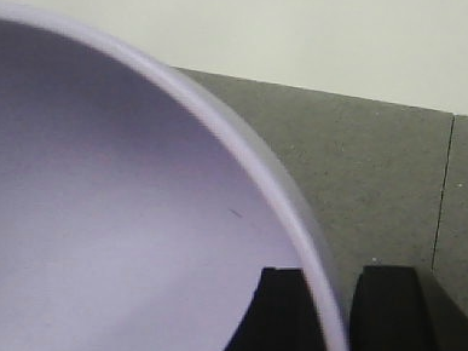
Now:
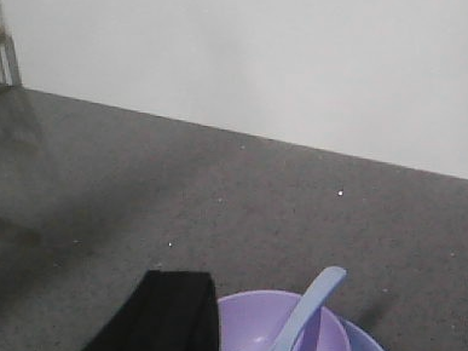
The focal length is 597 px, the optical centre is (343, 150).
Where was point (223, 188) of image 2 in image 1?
hidden
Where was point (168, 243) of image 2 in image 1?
hidden
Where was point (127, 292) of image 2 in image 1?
hidden
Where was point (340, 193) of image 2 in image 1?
hidden
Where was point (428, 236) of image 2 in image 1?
[272, 134]
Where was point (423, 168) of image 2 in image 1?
[265, 81]
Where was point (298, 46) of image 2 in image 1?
out of view
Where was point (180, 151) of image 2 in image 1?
hidden
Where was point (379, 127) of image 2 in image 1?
[224, 46]
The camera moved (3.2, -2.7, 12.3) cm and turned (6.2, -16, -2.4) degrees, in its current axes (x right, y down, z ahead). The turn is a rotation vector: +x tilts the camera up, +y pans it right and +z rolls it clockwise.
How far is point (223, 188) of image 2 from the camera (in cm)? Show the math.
Same point in image 1: hidden, so can't triangulate
Depth by eye ≈ 71.0 cm
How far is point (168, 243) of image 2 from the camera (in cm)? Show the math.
Same point in image 1: hidden, so can't triangulate
Depth by eye ≈ 61.9 cm
